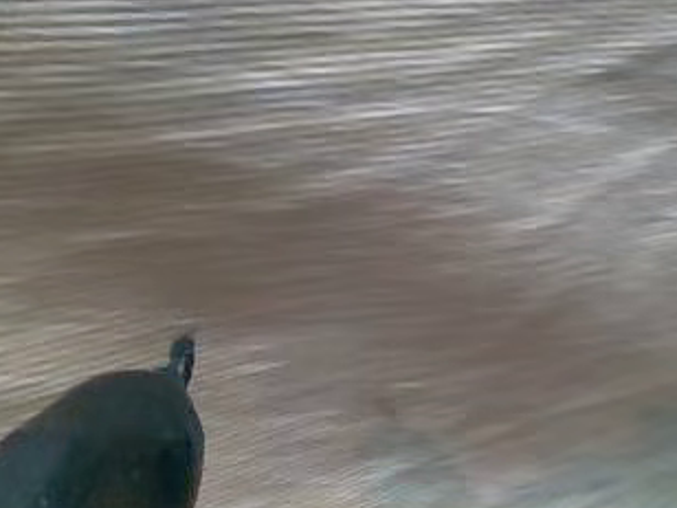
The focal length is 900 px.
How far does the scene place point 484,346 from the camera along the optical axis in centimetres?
19.4

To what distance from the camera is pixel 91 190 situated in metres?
0.132

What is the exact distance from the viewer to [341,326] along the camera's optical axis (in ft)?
0.560

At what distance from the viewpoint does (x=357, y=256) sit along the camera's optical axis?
0.163 m

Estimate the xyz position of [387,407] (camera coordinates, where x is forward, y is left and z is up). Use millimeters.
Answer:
(190, -11, -33)

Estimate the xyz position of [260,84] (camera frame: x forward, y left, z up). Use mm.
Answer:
(136, 11, 25)

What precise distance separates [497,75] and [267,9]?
4.7 cm

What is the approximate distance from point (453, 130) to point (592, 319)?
74mm

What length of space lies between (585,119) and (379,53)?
0.052m

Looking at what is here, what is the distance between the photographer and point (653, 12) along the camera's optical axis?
169 mm

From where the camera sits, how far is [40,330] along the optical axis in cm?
14.0

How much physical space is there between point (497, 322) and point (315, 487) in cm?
5.3

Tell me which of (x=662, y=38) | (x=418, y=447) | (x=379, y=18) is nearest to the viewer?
(x=379, y=18)

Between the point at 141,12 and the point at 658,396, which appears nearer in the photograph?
the point at 141,12

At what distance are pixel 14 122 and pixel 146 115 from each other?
17 millimetres

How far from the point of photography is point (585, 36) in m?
0.163

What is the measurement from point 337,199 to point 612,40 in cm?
6.1

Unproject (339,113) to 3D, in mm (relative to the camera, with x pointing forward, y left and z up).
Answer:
(145, 0, 22)

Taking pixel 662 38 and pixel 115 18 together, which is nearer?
pixel 115 18

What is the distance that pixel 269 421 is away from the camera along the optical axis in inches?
6.89

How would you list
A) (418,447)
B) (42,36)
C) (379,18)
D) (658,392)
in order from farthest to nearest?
(658,392), (418,447), (379,18), (42,36)

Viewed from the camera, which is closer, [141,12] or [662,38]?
[141,12]

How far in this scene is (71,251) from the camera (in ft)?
0.444
